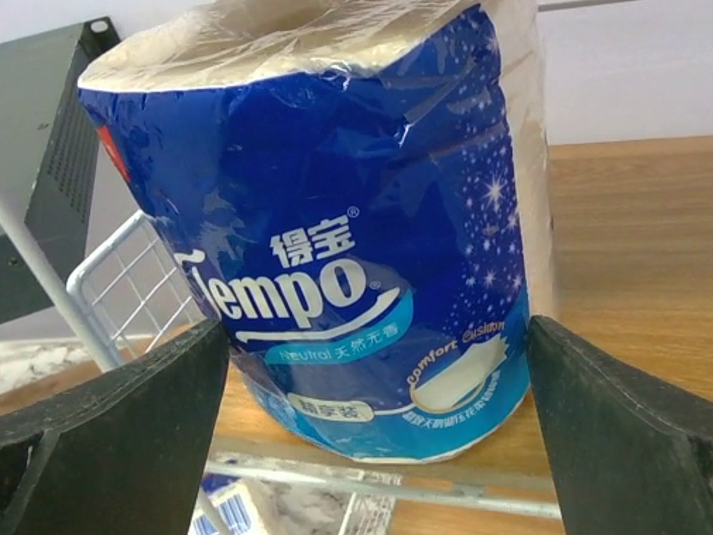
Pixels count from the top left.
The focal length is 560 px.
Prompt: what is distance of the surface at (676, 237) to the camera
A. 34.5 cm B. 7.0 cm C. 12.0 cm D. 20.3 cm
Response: D

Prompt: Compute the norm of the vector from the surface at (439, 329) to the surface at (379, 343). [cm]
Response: 1.3 cm

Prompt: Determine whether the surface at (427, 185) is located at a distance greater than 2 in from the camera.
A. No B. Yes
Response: B

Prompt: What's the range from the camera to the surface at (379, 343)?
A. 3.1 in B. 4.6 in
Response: B

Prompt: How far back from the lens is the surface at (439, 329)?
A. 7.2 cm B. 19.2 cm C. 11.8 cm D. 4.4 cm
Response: C

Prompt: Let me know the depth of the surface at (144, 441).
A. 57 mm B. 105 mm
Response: B

